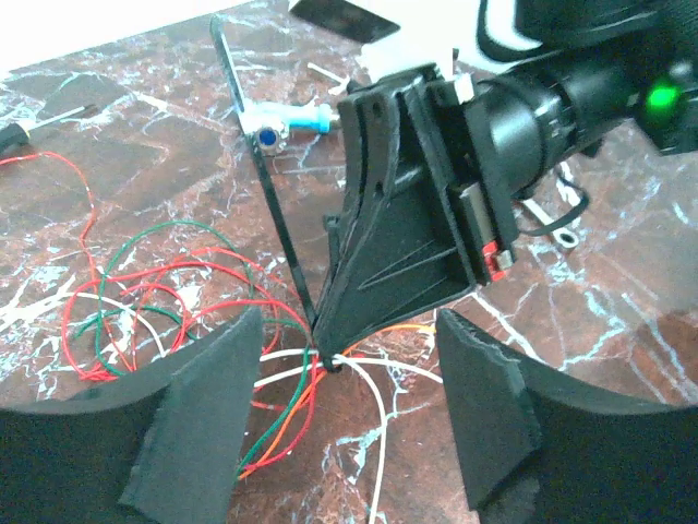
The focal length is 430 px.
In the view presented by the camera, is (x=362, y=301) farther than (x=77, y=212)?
No

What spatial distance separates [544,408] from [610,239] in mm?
360

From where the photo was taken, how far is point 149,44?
1.745 ft

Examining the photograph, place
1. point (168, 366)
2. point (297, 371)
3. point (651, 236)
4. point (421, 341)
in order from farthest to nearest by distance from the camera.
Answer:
point (651, 236) > point (421, 341) > point (297, 371) > point (168, 366)

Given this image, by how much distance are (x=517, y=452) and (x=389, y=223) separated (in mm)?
122

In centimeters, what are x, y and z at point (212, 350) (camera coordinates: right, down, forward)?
(-3.3, 2.1, 10.3)

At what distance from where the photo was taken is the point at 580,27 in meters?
0.18

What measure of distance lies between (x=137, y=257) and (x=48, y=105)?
239 mm

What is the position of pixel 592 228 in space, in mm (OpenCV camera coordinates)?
(216, -31, 378)

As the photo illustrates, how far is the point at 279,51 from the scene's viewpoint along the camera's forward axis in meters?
0.56

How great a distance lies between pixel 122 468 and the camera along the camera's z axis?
0.220ft

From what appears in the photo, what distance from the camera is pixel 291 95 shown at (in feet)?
1.58

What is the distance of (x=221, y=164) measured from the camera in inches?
15.03

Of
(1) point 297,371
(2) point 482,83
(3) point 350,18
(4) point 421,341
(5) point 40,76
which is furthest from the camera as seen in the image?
(5) point 40,76

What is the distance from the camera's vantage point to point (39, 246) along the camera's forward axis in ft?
0.97

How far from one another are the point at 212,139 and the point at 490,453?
389 mm

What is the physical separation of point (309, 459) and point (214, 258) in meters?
0.16

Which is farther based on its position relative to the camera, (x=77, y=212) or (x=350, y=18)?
(x=77, y=212)

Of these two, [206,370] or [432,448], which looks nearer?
[206,370]

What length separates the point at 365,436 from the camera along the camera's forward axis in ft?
0.76

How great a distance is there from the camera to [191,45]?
0.54 metres

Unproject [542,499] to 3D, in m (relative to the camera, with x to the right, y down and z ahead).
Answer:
(0.033, 0.041, 0.073)

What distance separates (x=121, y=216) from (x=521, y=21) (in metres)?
0.29
